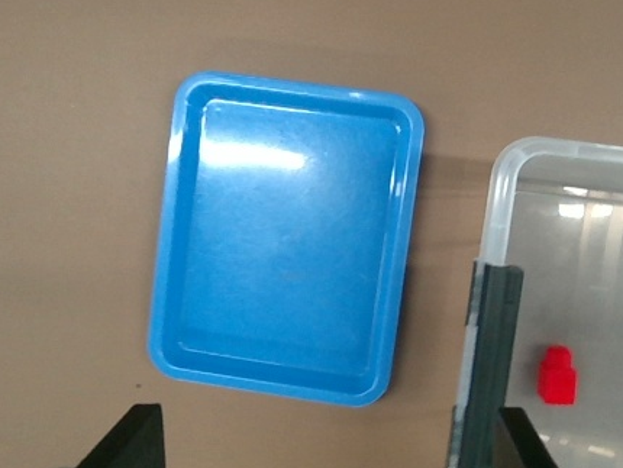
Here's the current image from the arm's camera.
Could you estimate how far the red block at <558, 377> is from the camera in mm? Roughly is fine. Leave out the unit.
558

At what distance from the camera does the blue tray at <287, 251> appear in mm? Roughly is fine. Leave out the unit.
626

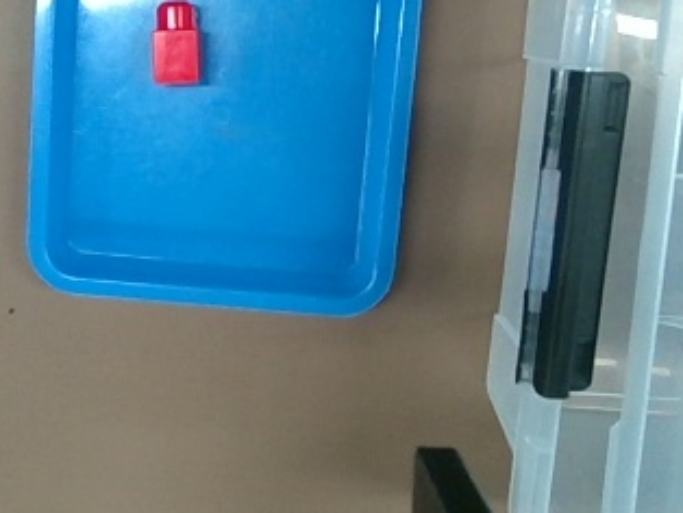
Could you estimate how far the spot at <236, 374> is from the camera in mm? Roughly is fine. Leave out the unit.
654

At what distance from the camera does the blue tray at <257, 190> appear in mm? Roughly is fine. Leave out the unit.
621

